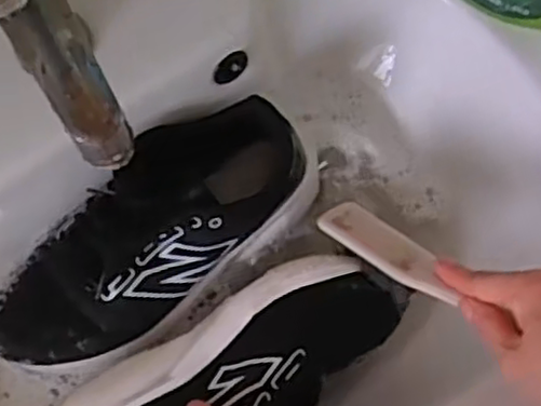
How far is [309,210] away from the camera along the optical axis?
1.977ft

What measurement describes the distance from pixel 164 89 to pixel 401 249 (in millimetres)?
197

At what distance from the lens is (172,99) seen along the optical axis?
0.532m

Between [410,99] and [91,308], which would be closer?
[91,308]

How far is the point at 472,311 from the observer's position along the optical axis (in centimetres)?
44.5

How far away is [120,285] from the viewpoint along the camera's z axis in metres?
0.538

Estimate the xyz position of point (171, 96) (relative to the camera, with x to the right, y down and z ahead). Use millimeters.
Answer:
(-70, -75, 531)

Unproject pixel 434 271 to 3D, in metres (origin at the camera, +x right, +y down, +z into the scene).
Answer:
(0.105, 0.044, 0.480)

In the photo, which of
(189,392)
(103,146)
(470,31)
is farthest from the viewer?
(470,31)

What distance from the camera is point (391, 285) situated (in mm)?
502

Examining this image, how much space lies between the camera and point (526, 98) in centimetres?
54.3

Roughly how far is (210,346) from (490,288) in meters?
0.193

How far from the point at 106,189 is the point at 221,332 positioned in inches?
5.05

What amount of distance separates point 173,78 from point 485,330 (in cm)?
27.0

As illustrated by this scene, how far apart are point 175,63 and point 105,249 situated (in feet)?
0.459

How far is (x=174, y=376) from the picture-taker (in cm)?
50.9

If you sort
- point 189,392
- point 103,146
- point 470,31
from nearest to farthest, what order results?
point 103,146 < point 189,392 < point 470,31

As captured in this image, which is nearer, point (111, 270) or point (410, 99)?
point (111, 270)

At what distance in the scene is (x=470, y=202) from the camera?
58.7cm

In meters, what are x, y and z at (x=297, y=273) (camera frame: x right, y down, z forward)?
(0.019, 0.049, 0.518)

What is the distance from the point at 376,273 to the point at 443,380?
9.0 centimetres

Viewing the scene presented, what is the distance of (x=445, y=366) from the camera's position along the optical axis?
0.522 meters
